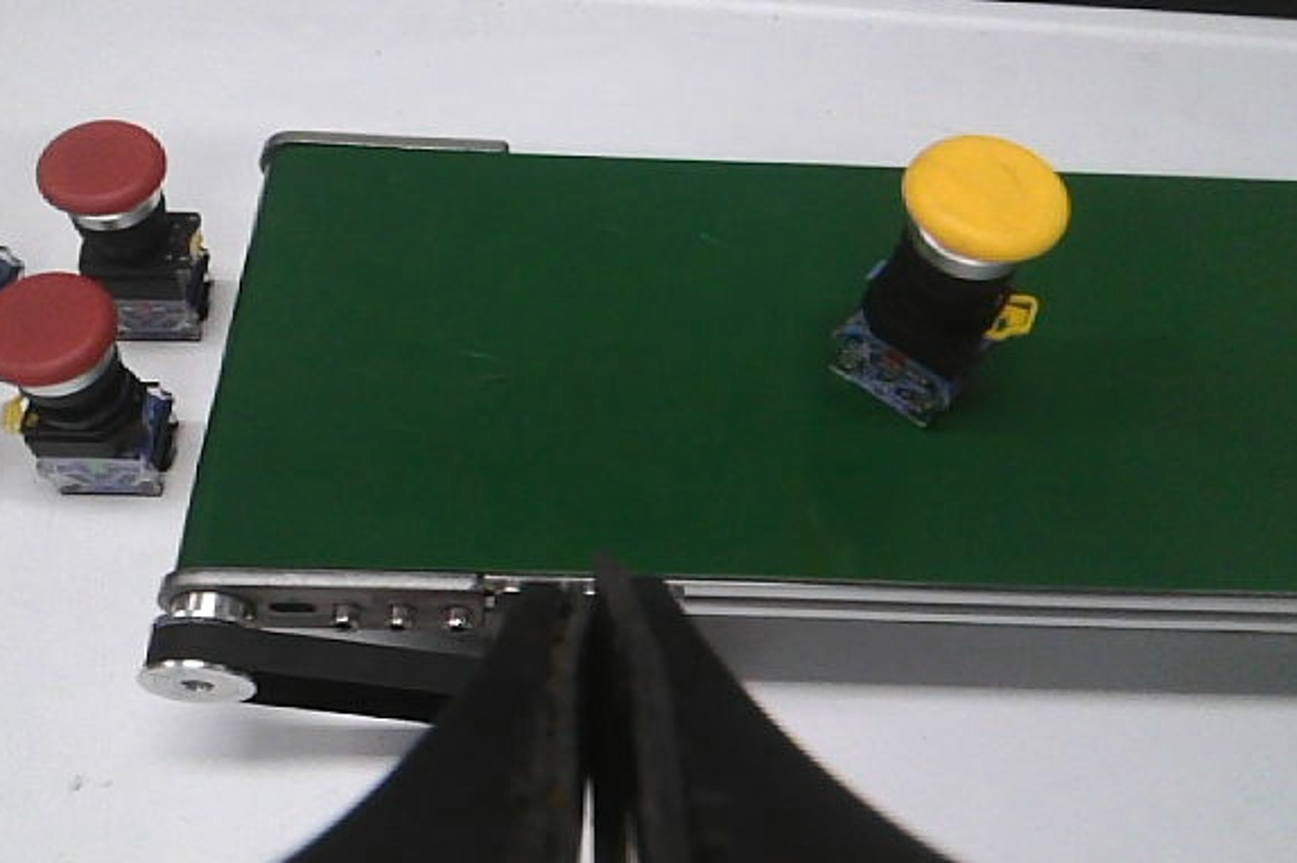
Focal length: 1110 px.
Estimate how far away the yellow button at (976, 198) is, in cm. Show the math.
Actual size: about 3.8 cm
Edge pixels: (904, 198), (1067, 198)
Size in the image = 1067 - 904 = 163 px
Distance from the camera = focal length * actual size / size in the image = 1110 * 3.8 / 163 = 25.9 cm
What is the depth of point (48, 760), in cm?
31.7
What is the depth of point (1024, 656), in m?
0.35
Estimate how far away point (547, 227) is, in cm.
34.7
